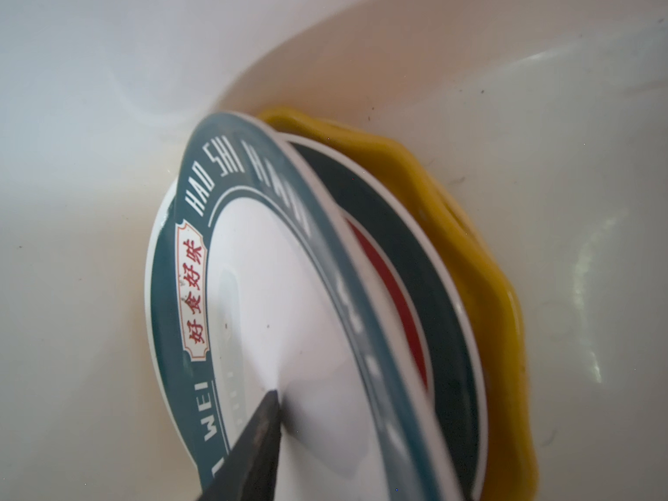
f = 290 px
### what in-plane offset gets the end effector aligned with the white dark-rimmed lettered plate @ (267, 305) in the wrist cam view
left: 2.2 centimeters, up: 2.1 centimeters

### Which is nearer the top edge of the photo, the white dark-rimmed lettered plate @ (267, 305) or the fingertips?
the white dark-rimmed lettered plate @ (267, 305)

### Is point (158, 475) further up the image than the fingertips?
no

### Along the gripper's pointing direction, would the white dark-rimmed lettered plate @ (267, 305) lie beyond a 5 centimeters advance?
no

